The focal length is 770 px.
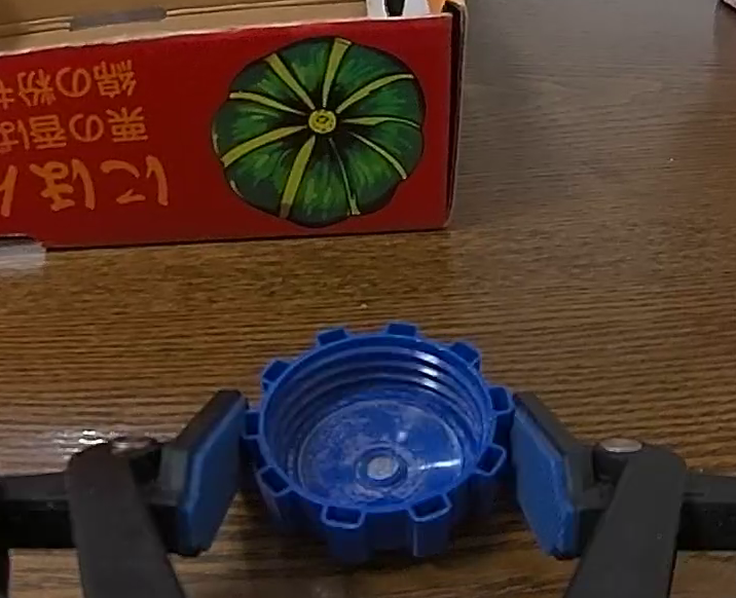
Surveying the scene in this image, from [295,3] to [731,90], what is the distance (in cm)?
23.3

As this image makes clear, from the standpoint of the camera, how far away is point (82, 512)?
0.080 metres

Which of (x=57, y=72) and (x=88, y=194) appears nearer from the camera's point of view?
(x=57, y=72)

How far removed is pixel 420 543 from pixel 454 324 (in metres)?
0.081

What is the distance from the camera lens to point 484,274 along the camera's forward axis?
21.7cm

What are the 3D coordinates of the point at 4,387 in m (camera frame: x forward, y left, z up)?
(0.188, 0.097, -0.025)

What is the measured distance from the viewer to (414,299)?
211 millimetres

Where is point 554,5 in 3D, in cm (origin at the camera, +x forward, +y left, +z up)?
(39.0, -10.3, 16.0)

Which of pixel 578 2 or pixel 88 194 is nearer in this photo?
pixel 88 194

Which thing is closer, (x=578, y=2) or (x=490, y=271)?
(x=490, y=271)

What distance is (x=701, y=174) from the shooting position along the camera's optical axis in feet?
0.832

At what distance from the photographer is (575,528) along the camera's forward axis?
9.4 centimetres

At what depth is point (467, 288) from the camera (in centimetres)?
21.3

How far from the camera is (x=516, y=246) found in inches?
8.91

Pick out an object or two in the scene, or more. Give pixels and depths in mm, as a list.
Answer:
- blue cap (375,443): 145 mm

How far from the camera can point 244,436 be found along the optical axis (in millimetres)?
134

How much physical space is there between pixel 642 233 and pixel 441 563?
0.132 m

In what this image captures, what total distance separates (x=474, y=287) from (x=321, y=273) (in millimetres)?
44
